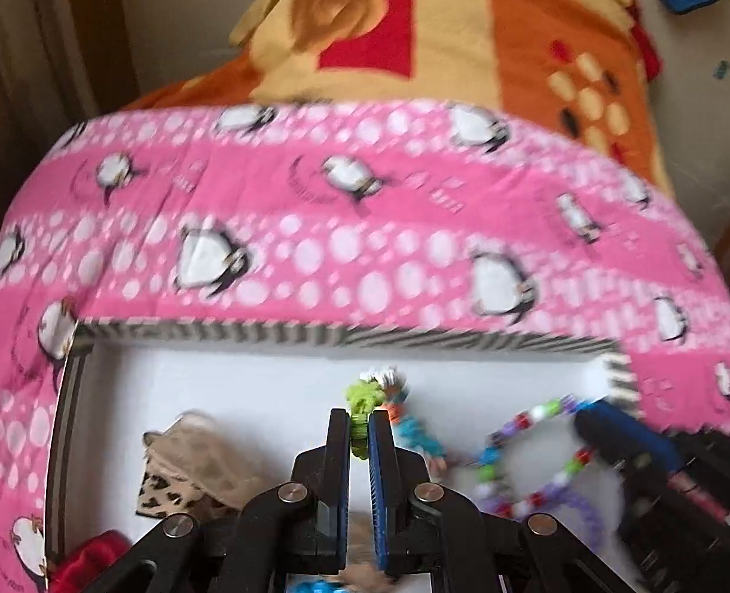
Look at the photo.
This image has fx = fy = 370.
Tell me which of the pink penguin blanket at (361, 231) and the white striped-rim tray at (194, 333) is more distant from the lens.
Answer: the pink penguin blanket
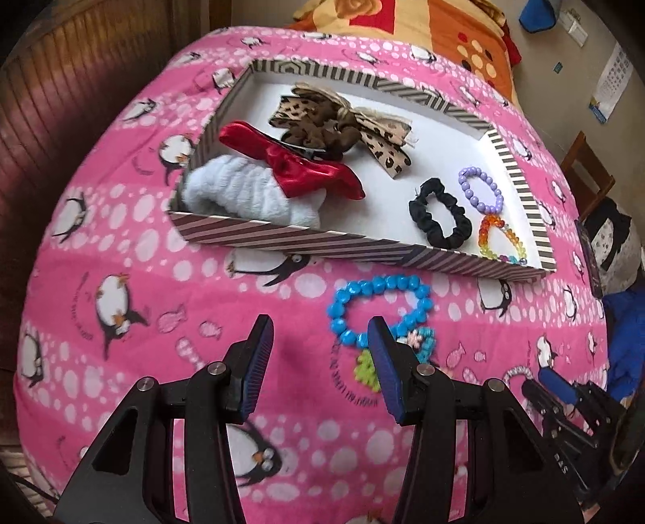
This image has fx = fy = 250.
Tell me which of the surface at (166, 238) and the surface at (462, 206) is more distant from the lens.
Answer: the surface at (462, 206)
